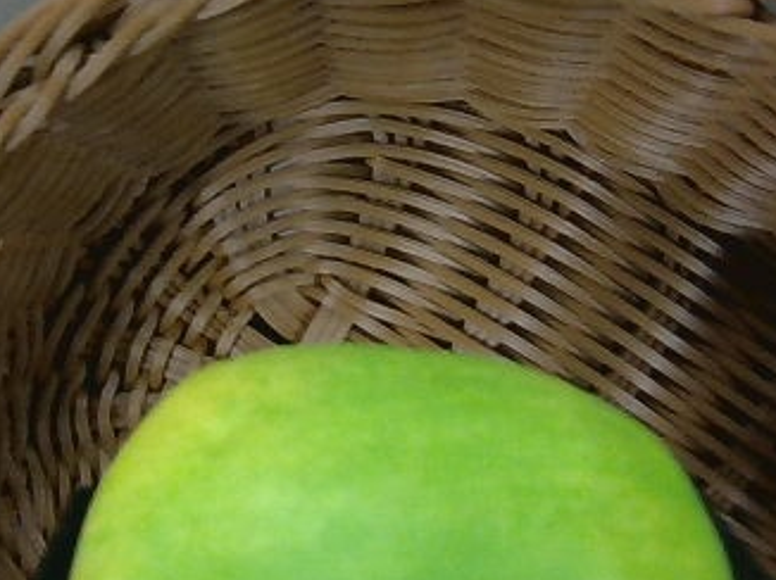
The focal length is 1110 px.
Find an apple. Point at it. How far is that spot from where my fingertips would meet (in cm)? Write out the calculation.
Where the fingertips would meet: at (379, 531), depth ≈ 16.0 cm
Apple: at (327, 524), depth ≈ 13.9 cm
Ahead = object depth - fingertip depth = 13.9 - 16.0 = -2.1 cm
Right of the fingertips ≈ -0.8 cm
Down from the fingertips ≈ -0.9 cm
Distance = √(ahead² + right² + down²) = √((-2.1)² + (-0.8)² + (-0.9)²) = 2.4 cm
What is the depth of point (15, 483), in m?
0.241
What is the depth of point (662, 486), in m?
0.149
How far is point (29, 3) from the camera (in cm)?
24.7
